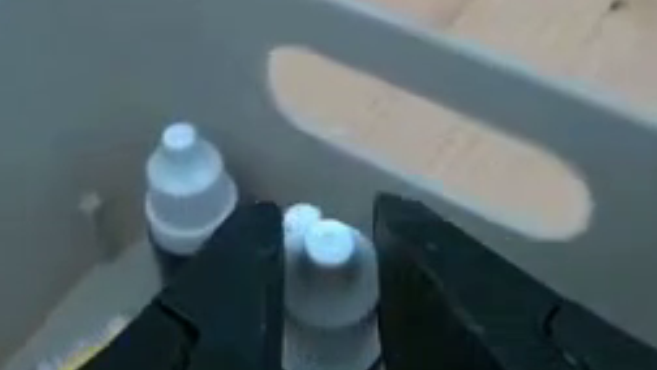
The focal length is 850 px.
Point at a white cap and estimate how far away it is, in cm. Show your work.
Pixel: (191, 186)
Edges: (148, 225), (215, 152)
Span in pixels = sqrt((215 - 148)^2 + (225 - 152)^2) = 99 px
True span ≈ 1.8 cm
Depth = focal length * true span / span in pixels = 850 * 1.8 / 99 = 15.5 cm
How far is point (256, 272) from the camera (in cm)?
8.2
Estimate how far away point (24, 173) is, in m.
0.161
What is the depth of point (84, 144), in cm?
16.8
